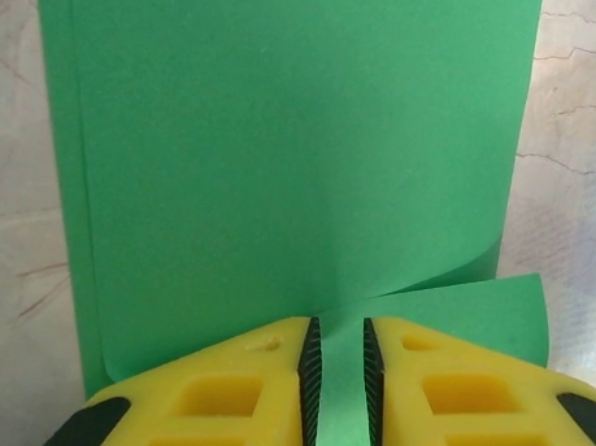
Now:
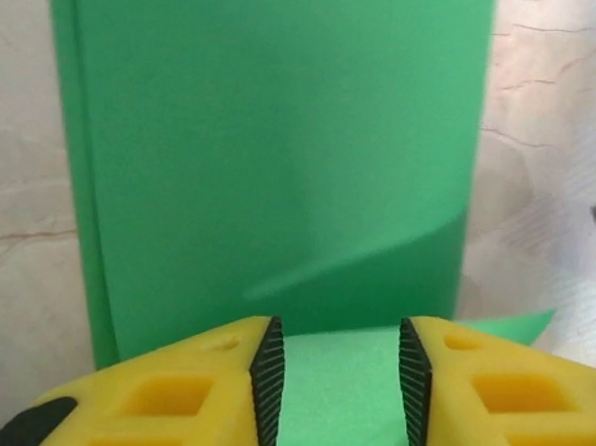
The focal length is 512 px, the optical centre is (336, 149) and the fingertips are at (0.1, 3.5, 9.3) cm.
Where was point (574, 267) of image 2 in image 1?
out of view
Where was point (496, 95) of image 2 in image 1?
[550, 120]
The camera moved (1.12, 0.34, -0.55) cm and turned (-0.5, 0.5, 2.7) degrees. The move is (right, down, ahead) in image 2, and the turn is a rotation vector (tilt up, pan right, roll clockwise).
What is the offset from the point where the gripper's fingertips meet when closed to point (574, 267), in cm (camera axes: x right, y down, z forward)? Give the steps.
In image 1: out of view, so can't triangulate
Depth by eye ≈ 21.0 cm
Right of the camera ≈ 9.9 cm
Down from the camera ≈ 4.9 cm
From the fingertips = (right, down, depth) − fingertips = (9.9, 4.9, 21.0) − (0.1, 3.5, 9.3) = (9.8, 1.4, 11.7) cm
Between the fingers? no
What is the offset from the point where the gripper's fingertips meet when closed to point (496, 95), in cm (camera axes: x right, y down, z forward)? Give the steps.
In image 1: (550, 120)
Lens distortion: small
Corrected for the turn = (550, 120) rotated by (0.5, -0.5, -2.7) degrees = (543, 106)
Shift in x = 543 − 496 = 47 px
Pixels from centre = 543 − 336 = 207 px
Depth = (focal length × move right − pixels from centre × move ahead) ÷ shift = (512 × 1.12 − 207 × (-0.55)) ÷ 47 = (573.44 − (-113.85)) ÷ 47 = 687.29 ÷ 47 = 14.6 cm
Right of the camera = (x − centre x) × depth ÷ focal length = (496 − 336) × 14.6 ÷ 512 = 4.6 cm
Down from the camera = (y − centre y) × depth ÷ focal length = (95 − 149) × 14.6 ÷ 512 = -1.5 cm
From the fingertips = (right, down, depth) − fingertips = (4.6, -1.5, 14.6) − (0.1, 3.5, 9.3) = (4.5, -5.0, 5.3) cm
Between the fingers? no
